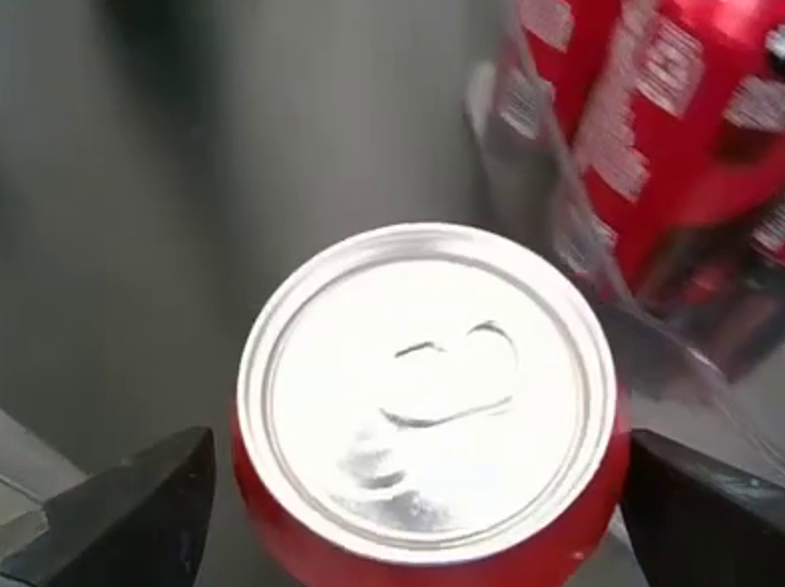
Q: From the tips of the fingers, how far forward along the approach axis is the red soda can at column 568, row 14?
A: 0.143 m
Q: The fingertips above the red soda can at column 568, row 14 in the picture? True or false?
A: False
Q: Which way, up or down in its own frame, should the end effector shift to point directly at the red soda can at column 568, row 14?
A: Up
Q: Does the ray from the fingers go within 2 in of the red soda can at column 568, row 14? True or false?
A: False
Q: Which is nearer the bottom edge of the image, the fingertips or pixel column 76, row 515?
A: Pixel column 76, row 515
